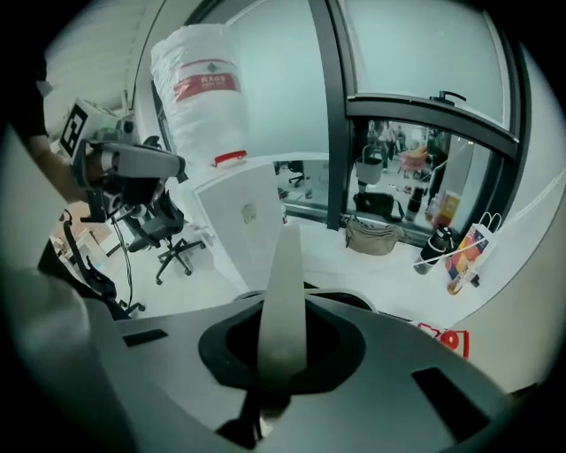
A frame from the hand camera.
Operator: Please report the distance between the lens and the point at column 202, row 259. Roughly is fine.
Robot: Somewhere near 129 centimetres.
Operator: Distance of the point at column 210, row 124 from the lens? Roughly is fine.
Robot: 28 centimetres, roughly.
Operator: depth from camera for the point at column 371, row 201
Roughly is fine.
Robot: Around 82 centimetres.
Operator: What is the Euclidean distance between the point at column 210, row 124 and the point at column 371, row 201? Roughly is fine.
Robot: Close to 97 centimetres.
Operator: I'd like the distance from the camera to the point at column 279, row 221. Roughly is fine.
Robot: Looks like 56 centimetres.
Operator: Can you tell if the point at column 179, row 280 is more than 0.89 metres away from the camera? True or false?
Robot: True
